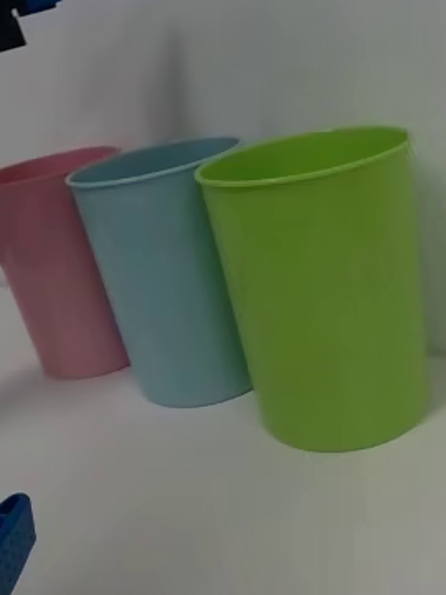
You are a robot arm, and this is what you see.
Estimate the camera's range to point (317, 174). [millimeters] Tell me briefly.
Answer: From the viewpoint of this photo, point (317, 174) is 407 mm away.
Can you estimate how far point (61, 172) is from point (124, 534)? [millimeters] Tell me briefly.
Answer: The 3D distance between point (124, 534) and point (61, 172) comes to 408 mm.
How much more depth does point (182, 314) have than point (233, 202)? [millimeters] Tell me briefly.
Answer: The difference in camera distance, point (182, 314) minus point (233, 202), is 130 mm.
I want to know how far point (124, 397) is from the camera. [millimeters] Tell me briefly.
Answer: In this image, the depth of point (124, 397) is roughly 660 mm.
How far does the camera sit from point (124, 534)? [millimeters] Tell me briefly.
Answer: Point (124, 534) appears at a camera distance of 470 mm.
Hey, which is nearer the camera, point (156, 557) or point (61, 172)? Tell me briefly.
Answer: Between point (156, 557) and point (61, 172), the one that comes first in depth is point (156, 557).
